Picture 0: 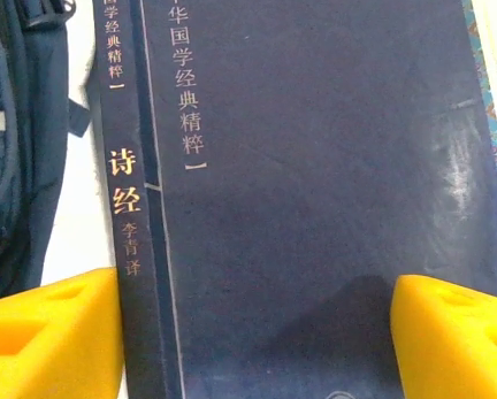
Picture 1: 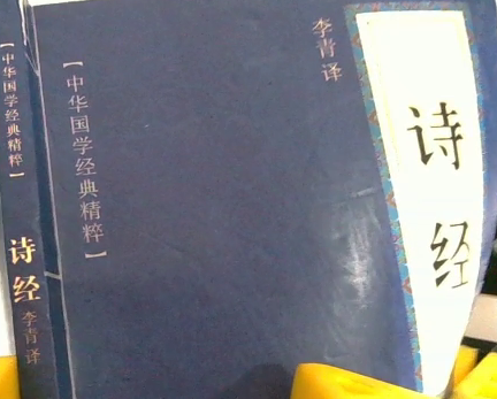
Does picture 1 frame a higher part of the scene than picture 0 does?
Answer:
Yes
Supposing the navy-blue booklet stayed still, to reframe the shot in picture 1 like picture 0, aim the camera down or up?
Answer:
Down
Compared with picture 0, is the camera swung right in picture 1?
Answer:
Yes
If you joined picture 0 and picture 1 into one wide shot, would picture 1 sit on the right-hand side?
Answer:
Yes
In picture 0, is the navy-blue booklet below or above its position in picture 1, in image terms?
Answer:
Above
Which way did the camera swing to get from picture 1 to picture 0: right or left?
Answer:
Left
